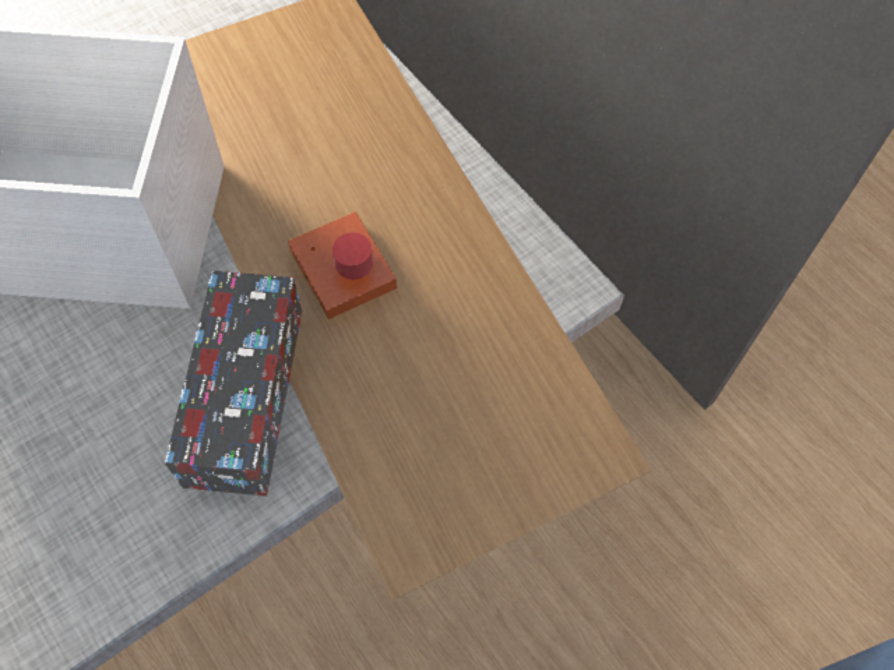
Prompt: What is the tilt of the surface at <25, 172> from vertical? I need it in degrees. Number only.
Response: 90

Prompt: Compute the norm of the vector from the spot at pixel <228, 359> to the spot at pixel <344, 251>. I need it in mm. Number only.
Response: 138

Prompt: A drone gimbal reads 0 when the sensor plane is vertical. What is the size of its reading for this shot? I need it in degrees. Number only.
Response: 62

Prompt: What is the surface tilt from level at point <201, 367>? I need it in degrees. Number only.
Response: 0

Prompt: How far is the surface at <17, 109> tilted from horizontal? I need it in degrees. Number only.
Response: 90

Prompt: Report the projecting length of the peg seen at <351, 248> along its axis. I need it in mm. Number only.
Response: 22

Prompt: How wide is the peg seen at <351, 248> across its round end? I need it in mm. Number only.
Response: 33

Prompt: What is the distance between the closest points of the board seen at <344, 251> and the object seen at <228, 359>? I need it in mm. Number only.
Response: 16

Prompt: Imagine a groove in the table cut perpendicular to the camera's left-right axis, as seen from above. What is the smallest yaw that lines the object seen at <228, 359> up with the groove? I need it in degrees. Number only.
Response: 4

